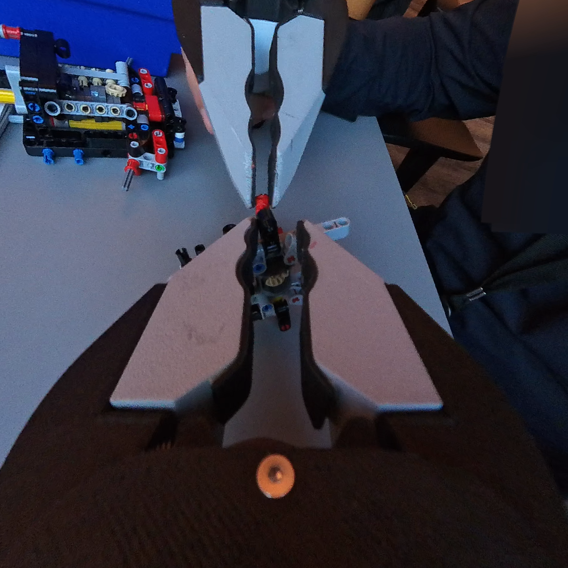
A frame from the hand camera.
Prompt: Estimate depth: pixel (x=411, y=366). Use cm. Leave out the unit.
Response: 7.4

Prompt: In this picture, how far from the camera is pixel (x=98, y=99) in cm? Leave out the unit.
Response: 19.0

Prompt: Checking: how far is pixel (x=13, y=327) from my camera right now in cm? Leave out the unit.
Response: 15.2

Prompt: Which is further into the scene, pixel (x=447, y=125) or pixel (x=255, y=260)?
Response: pixel (x=447, y=125)

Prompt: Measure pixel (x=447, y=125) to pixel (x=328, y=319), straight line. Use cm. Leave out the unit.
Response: 55.4

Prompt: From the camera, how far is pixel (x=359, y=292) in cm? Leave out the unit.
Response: 9.3

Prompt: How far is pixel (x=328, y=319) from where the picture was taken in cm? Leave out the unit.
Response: 8.4

